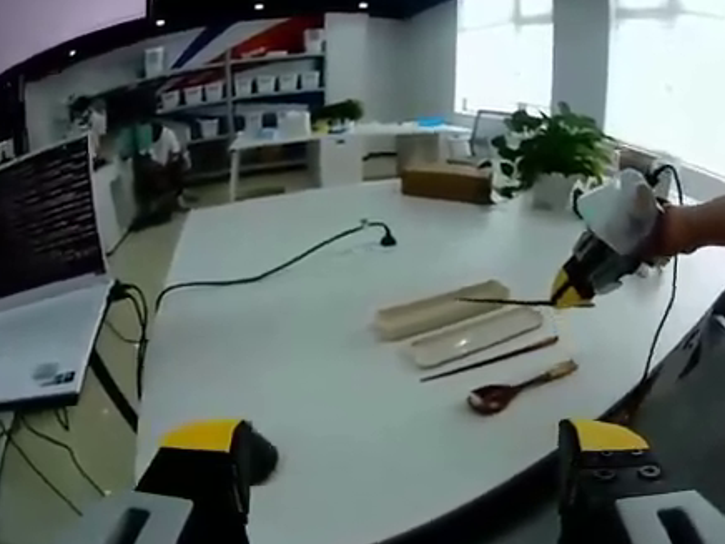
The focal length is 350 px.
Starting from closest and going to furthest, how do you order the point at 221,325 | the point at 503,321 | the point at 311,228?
the point at 503,321, the point at 221,325, the point at 311,228

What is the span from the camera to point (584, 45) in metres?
2.23

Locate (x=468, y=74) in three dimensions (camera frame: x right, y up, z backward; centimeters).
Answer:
(138.8, 279.7, -422.5)

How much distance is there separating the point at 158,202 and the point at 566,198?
494.3cm

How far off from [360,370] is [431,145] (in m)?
3.75

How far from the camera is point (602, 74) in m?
2.16

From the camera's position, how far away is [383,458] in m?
0.34

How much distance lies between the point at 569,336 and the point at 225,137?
625.7 centimetres

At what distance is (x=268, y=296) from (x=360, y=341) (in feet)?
0.75

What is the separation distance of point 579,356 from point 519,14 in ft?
14.23

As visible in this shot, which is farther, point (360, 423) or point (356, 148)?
point (356, 148)

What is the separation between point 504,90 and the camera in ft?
11.93

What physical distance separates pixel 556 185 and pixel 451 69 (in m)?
4.47

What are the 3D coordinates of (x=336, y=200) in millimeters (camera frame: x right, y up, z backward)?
(-92, 242, -1185)

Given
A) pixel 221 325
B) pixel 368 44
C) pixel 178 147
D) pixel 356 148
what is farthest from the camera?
pixel 368 44

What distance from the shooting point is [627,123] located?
7.002ft

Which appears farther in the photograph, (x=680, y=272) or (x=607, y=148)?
(x=607, y=148)

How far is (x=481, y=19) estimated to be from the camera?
3.67 m

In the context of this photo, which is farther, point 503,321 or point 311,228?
point 311,228

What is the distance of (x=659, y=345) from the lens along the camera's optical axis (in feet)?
1.39

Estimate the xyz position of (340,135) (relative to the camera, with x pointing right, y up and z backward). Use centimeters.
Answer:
(-26.1, 137.0, -338.4)

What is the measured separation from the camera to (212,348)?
1.744ft

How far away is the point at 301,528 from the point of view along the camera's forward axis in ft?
0.90
